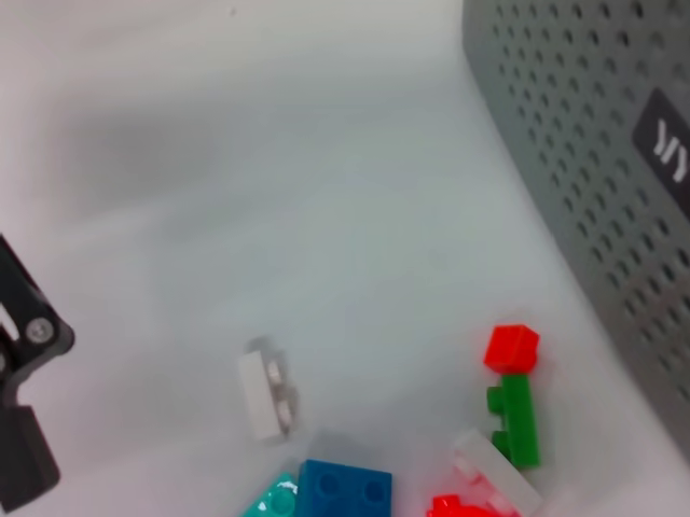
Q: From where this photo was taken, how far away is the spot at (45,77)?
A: Its depth is about 31.5 cm.
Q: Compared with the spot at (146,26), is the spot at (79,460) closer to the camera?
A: Yes.
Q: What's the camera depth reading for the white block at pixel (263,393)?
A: It's about 23.9 cm away.
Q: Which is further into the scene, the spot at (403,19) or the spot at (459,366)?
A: The spot at (403,19) is farther.
